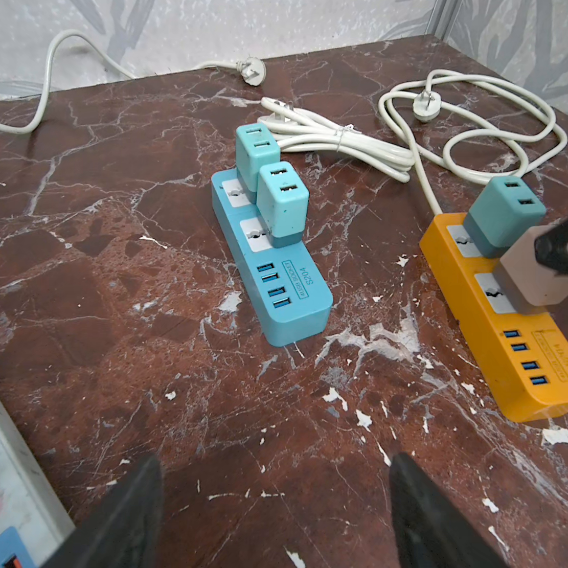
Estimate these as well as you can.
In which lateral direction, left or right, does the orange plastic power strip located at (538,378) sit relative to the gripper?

right

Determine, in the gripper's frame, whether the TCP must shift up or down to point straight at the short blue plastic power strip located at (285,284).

down

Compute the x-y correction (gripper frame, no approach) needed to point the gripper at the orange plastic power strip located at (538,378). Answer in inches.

right by 6.7, down by 2.6

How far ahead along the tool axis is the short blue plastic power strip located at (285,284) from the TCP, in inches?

6.2

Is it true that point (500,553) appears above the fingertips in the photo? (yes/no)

No

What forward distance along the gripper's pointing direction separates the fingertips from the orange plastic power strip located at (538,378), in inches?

4.3

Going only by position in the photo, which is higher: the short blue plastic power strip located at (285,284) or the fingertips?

The short blue plastic power strip located at (285,284)

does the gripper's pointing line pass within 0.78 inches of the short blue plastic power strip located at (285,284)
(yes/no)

No

